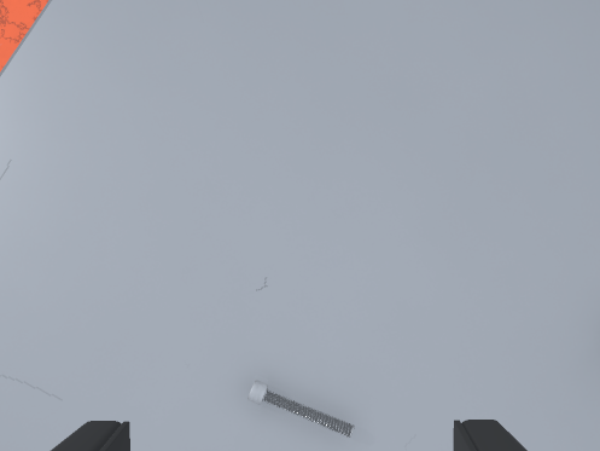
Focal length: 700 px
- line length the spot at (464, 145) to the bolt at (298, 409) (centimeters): 9.2
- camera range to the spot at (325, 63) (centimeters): 21.7
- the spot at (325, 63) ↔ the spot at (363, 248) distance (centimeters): 5.8
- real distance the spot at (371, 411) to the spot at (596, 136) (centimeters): 10.8
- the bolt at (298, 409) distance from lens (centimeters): 19.6
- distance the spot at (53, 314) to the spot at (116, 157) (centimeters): 4.9
